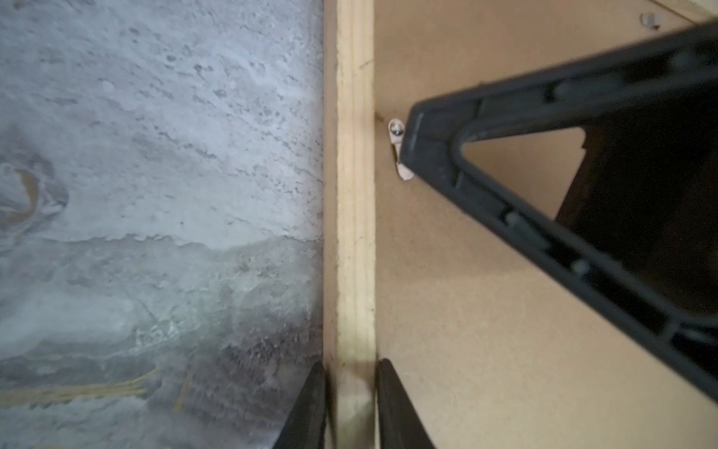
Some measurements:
In end-effector terms, how much left/right and up/down until the tool tip points at the rail at (x=355, y=194)?
[A] 0in to the right, then 2in down [B] 0in to the right, then 2in up
B

